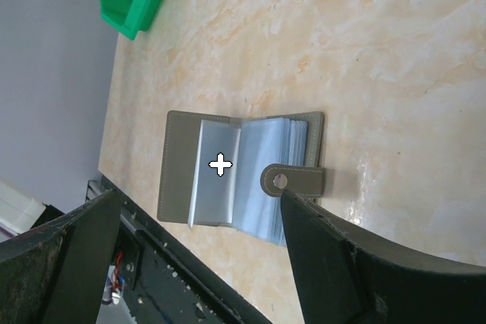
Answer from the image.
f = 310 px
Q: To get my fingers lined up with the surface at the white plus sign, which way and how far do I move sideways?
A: Right 15 mm
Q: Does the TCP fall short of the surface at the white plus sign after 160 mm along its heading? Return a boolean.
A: False
